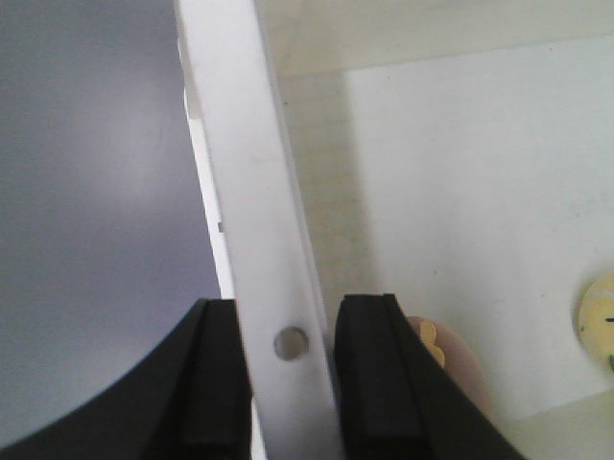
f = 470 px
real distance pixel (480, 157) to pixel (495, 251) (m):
0.072
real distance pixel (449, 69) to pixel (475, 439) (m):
0.341
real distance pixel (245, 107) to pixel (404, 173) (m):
0.273
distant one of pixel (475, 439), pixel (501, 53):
pixel (501, 53)
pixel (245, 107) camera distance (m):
0.094
